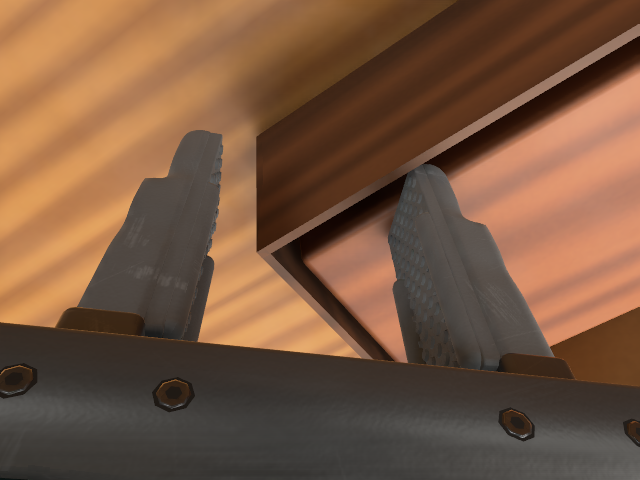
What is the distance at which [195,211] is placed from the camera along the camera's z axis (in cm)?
10.8

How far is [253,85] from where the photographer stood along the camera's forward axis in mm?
205

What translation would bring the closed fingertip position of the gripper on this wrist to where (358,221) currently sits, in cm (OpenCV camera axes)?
(1.5, 0.9, 1.0)

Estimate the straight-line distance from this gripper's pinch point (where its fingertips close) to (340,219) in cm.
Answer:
2.1

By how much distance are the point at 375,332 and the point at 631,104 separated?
0.363 ft

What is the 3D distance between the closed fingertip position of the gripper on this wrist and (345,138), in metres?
0.029

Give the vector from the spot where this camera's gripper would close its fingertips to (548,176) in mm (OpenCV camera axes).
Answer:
(73, -4, 3)

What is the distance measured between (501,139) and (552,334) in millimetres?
95

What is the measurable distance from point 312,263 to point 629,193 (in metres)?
0.105

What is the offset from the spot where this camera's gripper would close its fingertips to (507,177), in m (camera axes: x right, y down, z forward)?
(0.060, -0.004, 0.002)

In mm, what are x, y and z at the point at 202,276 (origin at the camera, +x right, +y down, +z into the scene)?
(-29, 9, 126)

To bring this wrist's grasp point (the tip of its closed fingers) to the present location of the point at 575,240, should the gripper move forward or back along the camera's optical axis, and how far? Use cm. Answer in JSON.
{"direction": "forward", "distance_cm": 2.0}

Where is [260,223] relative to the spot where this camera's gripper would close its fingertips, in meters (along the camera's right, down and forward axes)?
(-0.017, 0.010, 0.014)

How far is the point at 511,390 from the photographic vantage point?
7.0 centimetres

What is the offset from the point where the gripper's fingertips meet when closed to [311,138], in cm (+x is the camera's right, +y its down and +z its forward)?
(0.0, -2.2, 3.4)

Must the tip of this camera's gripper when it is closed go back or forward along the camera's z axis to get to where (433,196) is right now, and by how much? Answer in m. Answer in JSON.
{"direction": "back", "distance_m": 0.020}

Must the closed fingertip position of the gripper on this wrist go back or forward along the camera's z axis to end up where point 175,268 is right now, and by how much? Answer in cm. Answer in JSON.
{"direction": "back", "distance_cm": 6.0}

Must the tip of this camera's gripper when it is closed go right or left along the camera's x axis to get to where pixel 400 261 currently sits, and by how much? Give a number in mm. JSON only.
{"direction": "right", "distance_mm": 25}

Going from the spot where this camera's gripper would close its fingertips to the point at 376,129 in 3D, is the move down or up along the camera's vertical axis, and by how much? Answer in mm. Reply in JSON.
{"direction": "up", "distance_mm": 20}

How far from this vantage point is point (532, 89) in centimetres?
13.2
